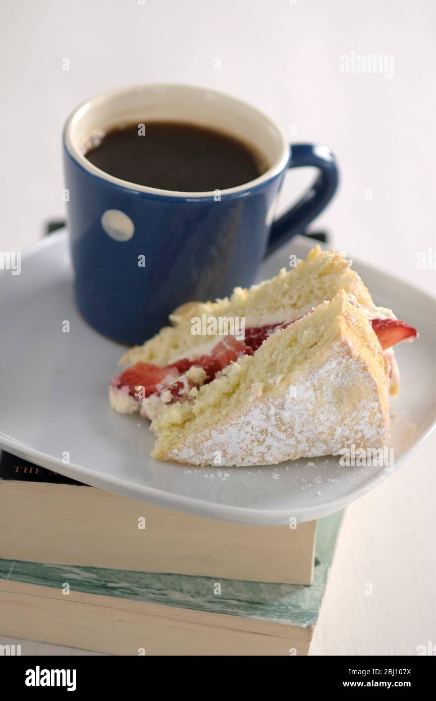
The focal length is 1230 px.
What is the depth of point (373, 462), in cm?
42.6
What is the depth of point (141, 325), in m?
0.48
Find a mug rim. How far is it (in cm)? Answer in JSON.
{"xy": [156, 190], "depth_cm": 44.4}
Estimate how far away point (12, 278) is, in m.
0.50
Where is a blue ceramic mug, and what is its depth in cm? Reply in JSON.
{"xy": [175, 226], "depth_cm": 45.0}
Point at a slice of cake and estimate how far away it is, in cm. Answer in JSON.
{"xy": [268, 370], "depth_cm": 42.5}
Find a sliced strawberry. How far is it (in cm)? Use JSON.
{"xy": [144, 377], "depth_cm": 44.9}
